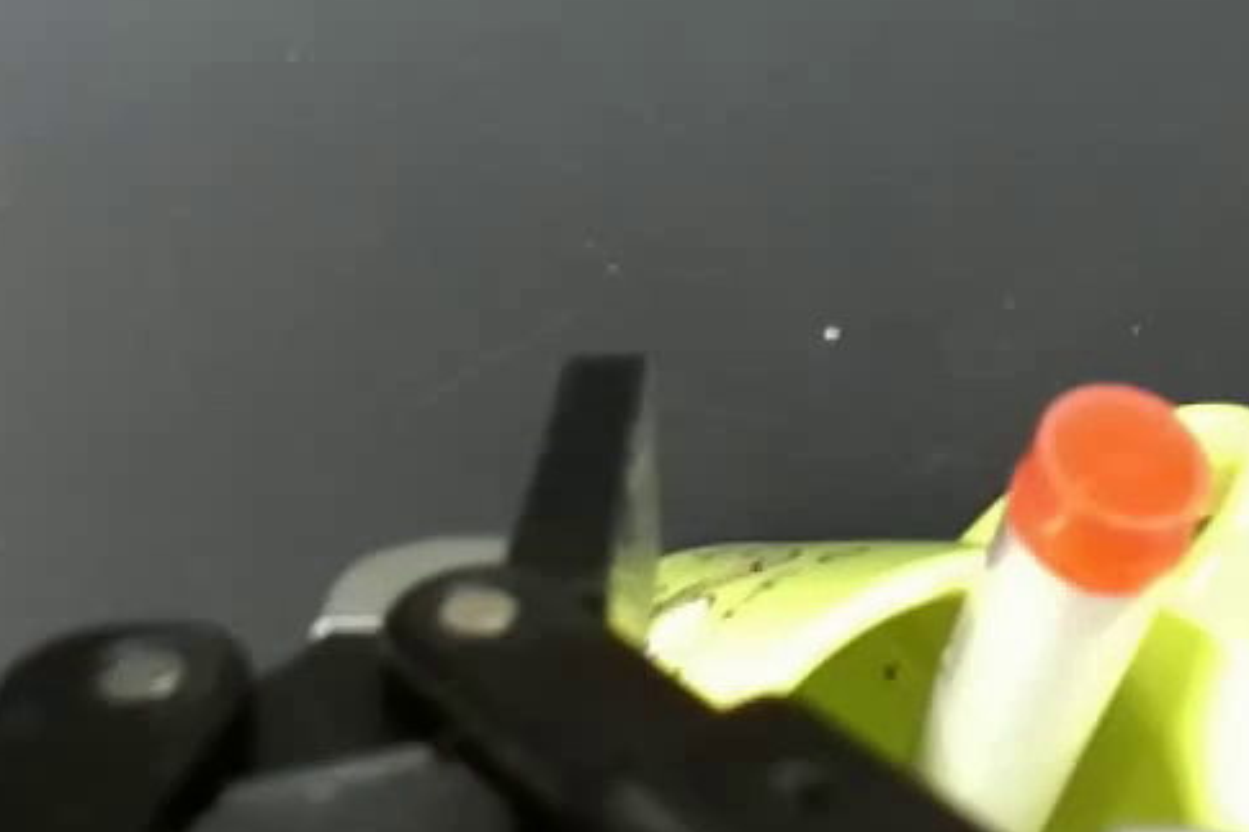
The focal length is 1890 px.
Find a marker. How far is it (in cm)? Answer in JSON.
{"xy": [1111, 480], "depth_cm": 16.6}
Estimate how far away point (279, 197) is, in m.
0.263
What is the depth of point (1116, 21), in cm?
32.0
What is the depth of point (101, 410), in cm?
25.0
